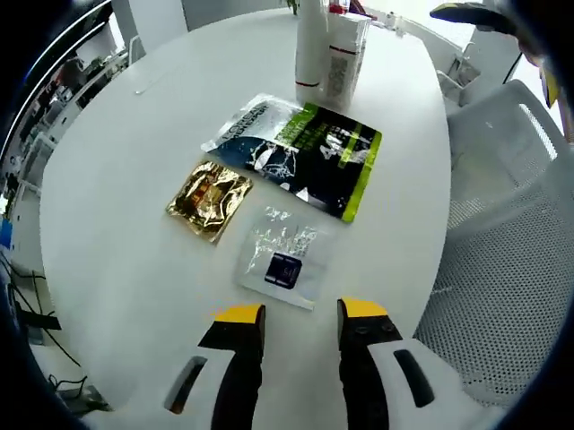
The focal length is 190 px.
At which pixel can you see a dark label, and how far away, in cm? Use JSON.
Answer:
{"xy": [281, 260], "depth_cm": 13.5}

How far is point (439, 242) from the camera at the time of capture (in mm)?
141

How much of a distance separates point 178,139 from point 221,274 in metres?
0.164

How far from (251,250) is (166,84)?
14.93 inches

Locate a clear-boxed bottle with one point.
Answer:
[346,49]

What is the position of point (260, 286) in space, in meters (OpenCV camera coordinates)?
(-0.022, 0.051, 0.128)

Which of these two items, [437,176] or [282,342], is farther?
[437,176]

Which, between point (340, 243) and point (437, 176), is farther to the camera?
point (437, 176)

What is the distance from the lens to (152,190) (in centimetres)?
15.7

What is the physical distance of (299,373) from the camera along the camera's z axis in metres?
0.103

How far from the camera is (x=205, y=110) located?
0.201 m

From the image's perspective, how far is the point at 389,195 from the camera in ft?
0.516

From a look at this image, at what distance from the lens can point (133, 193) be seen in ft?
0.512

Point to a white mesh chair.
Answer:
(502, 225)

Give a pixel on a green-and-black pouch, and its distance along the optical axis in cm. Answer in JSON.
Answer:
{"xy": [300, 157], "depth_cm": 16.7}

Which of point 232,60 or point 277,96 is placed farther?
point 232,60

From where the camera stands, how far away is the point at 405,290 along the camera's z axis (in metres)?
0.126

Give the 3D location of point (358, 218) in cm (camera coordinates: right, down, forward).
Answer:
(5.5, 0.2, 14.9)

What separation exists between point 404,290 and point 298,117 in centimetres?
19.6

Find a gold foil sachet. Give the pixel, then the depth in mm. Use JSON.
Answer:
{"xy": [207, 193], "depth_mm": 155}

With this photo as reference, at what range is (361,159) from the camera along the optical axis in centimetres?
17.1

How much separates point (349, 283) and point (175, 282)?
136 millimetres

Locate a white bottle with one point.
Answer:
[310,41]
